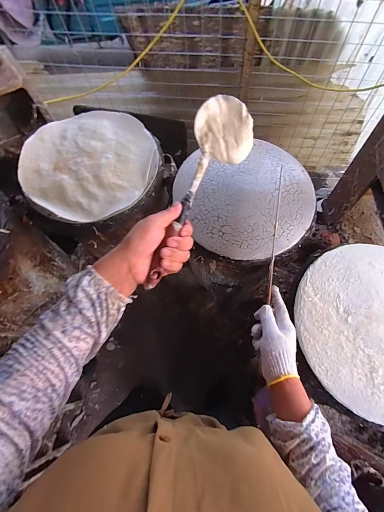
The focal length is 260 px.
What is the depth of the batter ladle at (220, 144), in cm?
40.6
